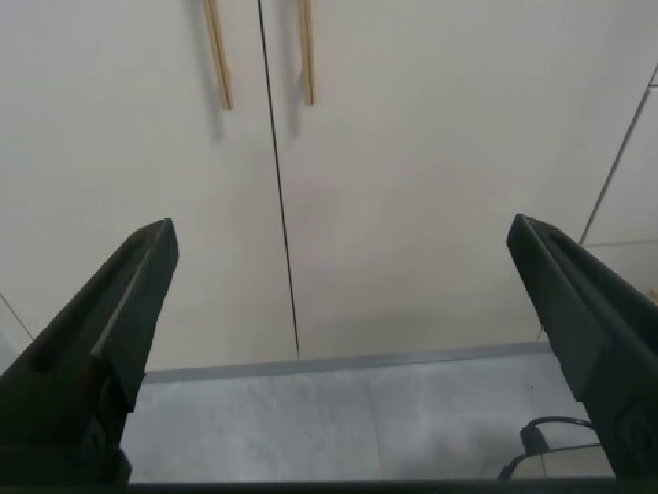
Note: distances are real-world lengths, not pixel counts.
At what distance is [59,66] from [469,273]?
56.3 cm

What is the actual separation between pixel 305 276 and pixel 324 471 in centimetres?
33.4

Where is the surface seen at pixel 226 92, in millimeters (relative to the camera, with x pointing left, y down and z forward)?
(100, -150, 436)

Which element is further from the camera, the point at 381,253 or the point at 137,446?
the point at 137,446

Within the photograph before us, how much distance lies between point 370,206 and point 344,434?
1.387ft

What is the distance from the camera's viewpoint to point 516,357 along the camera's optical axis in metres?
0.88

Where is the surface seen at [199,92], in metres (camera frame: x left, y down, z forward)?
(0.132, -0.156, 0.451)

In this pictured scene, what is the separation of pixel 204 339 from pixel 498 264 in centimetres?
45.6

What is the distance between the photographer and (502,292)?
0.70m

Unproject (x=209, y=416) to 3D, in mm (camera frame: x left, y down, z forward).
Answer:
(217, 304, 792)

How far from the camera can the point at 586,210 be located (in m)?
0.61

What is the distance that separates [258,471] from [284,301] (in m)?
0.30

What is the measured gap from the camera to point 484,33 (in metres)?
0.45

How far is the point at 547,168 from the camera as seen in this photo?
55.5 centimetres

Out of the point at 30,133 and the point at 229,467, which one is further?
the point at 229,467

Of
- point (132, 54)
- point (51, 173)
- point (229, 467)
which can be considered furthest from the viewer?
point (229, 467)

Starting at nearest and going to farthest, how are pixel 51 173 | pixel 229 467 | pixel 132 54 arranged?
pixel 132 54 < pixel 51 173 < pixel 229 467

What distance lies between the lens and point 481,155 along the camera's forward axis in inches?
21.02

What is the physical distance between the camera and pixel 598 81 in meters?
0.49

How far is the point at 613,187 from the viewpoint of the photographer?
1.918 feet

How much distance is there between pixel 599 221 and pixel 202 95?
1.763ft

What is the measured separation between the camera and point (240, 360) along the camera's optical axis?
2.412 ft

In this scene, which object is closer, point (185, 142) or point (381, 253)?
point (185, 142)
